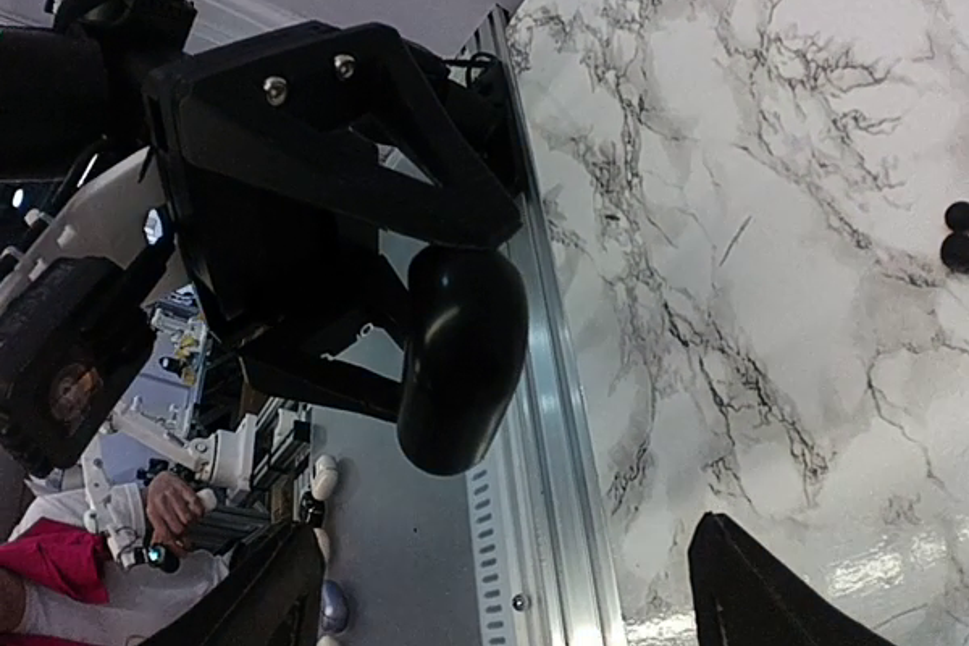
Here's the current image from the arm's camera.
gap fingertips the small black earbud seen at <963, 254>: 18.8 centimetres
